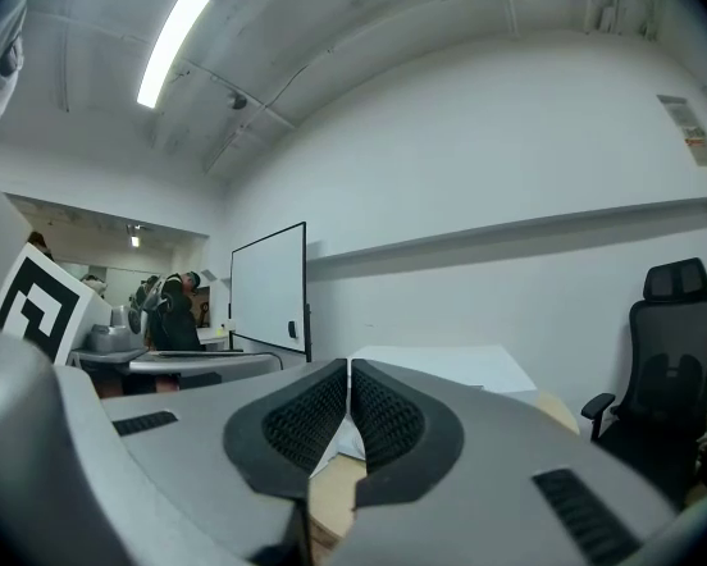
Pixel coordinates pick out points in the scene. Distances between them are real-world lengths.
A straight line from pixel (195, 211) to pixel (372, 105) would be 2.87 m long.
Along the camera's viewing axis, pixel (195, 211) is 2.38 m out.
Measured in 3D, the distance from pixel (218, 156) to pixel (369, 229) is 2.70 m.
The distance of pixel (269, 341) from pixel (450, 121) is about 2.02 m.
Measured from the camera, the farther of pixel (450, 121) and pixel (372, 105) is pixel (372, 105).
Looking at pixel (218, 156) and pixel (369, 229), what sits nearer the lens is pixel (369, 229).
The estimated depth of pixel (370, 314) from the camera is 1.32 m.
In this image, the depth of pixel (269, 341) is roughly 1.46 m.
